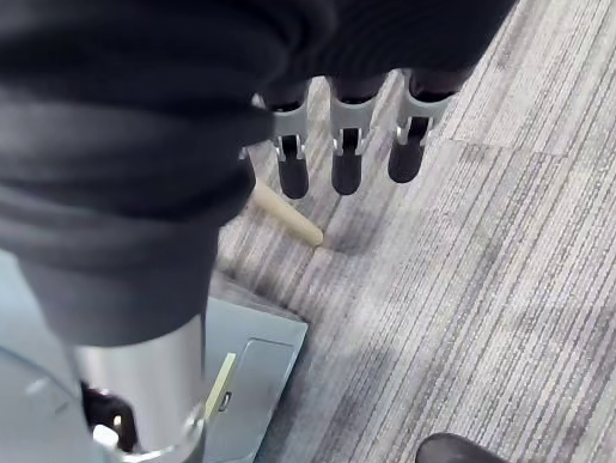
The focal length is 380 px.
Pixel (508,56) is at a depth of 547 millimetres.
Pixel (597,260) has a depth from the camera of 419 millimetres.
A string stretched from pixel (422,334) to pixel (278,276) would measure 219 millimetres.
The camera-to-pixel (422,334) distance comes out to 453 millimetres.
